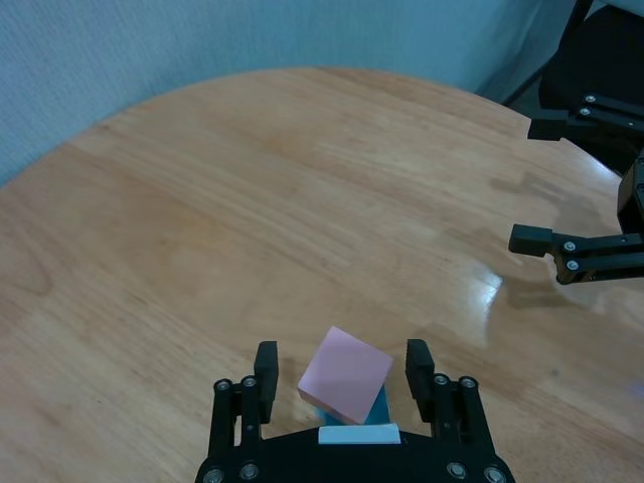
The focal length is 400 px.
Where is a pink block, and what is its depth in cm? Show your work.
Position in the image: (343, 379)
Endpoints: (327, 410), (363, 342)
Size in the image = √((363 − 327)² + (410 − 342)²) = 77 px
True size ≈ 3.0 cm
Depth = focal length × true size ÷ size in the image = 400 × 3.0 ÷ 77 = 15.6 cm
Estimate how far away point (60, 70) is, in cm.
31.9
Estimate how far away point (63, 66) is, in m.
0.319
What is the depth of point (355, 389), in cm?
15.5
